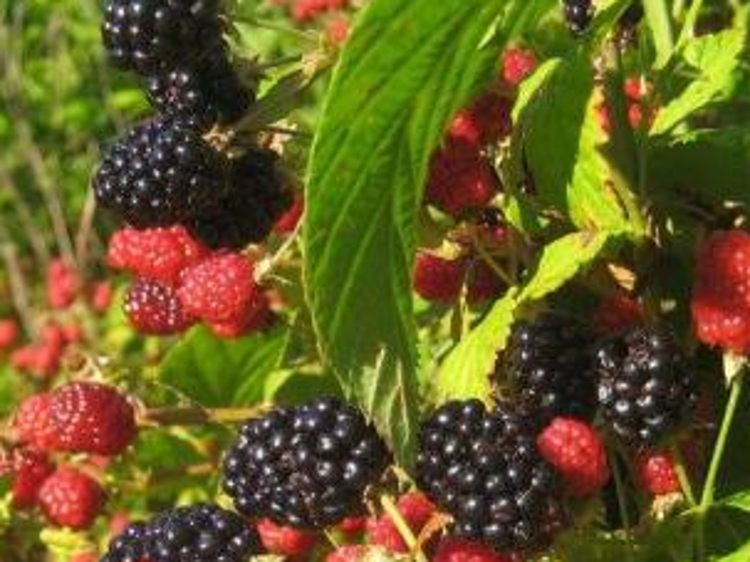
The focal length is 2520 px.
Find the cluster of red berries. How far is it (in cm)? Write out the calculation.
Pixel: (186, 283)
Opposite edges: (107, 256), (268, 313)
Span in pixels = √((268 - 107)² + (313 - 256)²) = 171 px
Physical span ≈ 2.1 cm
Distance from the camera = focal length · physical span / span in pixels = 2520 · 2.1 / 171 = 30.9 cm
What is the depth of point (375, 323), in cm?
24.5
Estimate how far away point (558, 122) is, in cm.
25.7
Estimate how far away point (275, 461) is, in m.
0.285
